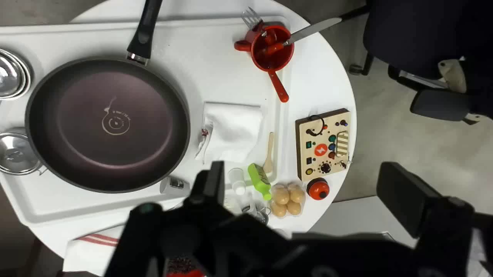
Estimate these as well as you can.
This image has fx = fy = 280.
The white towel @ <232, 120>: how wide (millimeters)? 136 mm.
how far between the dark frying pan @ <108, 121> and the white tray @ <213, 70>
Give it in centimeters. 25.6 cm.
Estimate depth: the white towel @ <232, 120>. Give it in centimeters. 67.6 cm.
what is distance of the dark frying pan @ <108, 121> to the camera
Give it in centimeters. 62.2 cm.
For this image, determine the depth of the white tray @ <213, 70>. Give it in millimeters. 632 mm.
